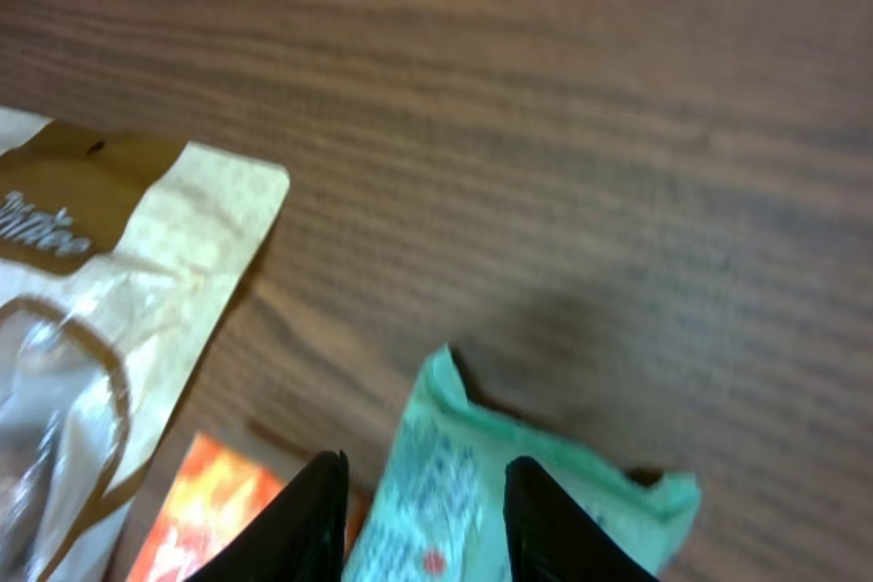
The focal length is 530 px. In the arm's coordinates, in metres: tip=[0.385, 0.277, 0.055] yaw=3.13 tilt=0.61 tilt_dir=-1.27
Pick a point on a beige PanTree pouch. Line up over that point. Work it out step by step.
Beige PanTree pouch: pixel (91, 231)
Where the gripper would land: (464, 448)
Error right in the picture ≈ -0.124 m
Error up in the picture ≈ 0.065 m
Picture right, in the arm's axes = (cos(yaw), sin(yaw)) = (cos(3.13), sin(3.13)) = (-1.000, 0.012)
Picture up, in the arm's axes = (-sin(yaw), cos(yaw)) = (-0.012, -1.000)
Move = error right × picture right + error up × picture up = -0.124 × (-1.000, 0.012) + 0.065 × (-0.012, -1.000) = (0.123, -0.066) m
Goal = tip + move = (0.385, 0.277) + (0.123, -0.066) = (0.508, 0.211) m
Distance to move = √(0.123² + (-0.066)²) = 0.140 m
Lined up to begin with (within 0.02 m)? 0.140 ≥ 0.02, so no
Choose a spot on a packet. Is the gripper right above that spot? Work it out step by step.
Packet: pixel (432, 535)
Where the gripper would land: (464, 448)
Error right in the picture ≈ -0.008 m
Error up in the picture ≈ -0.021 m
Picture right, in the arm's axes = (cos(yaw), sin(yaw)) = (cos(3.13), sin(3.13)) = (-1.000, 0.012)
Picture up, in the arm's axes = (-sin(yaw), cos(yaw)) = (-0.012, -1.000)
Move = error right × picture right + error up × picture up = -0.008 × (-1.000, 0.012) + (-0.021) × (-0.012, -1.000) = (0.008, 0.021) m
Goal = tip + move = (0.385, 0.277) + (0.008, 0.021) = (0.393, 0.298) m
Distance to move = √(0.008² + 0.021²) = 0.022 m
Lined up (within 0.02 m)? 0.022 ≥ 0.02, so no
